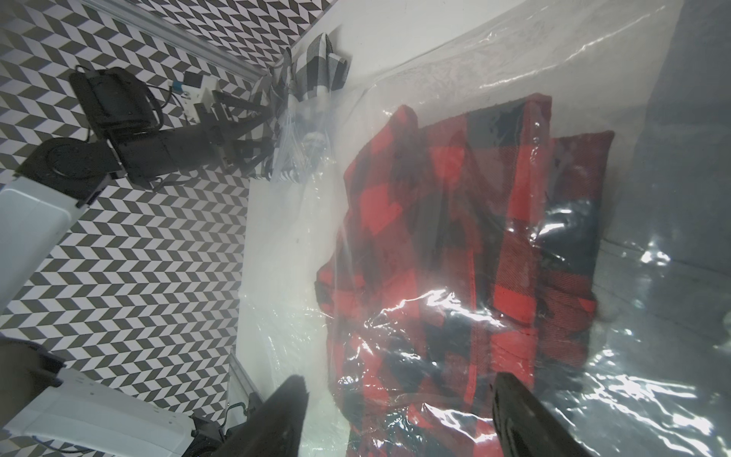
Depth-wise, along the approach, the plaid cloth located at <417, 375> lies in front of the fingers by 2.6 in.
I need to move sideways to line up with the plaid cloth located at <417, 375>, and the move is 1.5 in right.
